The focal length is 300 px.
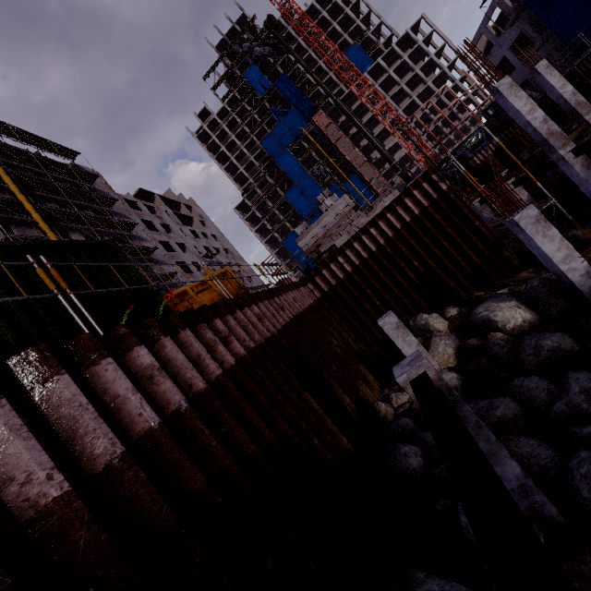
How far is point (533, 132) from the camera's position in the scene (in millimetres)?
12812

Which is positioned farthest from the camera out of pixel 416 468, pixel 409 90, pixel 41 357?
pixel 409 90

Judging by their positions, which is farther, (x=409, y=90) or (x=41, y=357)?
(x=409, y=90)

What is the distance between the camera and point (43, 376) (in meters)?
2.61

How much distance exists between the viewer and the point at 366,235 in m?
14.2

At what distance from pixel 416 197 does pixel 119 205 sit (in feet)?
131

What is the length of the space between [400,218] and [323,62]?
3227 inches

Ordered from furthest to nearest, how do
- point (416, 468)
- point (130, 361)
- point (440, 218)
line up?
point (440, 218) > point (416, 468) > point (130, 361)

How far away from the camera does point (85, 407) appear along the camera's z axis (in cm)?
265

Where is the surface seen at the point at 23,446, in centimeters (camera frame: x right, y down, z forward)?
(-197, 109, 214)

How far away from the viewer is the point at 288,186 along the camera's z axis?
7838 cm

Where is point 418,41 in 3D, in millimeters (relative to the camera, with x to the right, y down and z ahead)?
(27169, -56069, 65125)

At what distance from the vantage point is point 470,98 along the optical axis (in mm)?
64250

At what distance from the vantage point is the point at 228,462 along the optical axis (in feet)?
11.5

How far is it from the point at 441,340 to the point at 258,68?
89.0 meters

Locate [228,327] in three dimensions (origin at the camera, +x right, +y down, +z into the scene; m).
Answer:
(-1.35, 0.64, 5.94)

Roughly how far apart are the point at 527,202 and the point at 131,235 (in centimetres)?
3940

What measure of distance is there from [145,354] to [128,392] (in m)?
0.62

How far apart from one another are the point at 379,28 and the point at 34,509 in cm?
9916

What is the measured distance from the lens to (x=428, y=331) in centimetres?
1182

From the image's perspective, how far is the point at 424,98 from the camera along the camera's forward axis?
228 ft

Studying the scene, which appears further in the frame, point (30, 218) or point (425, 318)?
point (30, 218)

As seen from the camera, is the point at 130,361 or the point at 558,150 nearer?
the point at 130,361
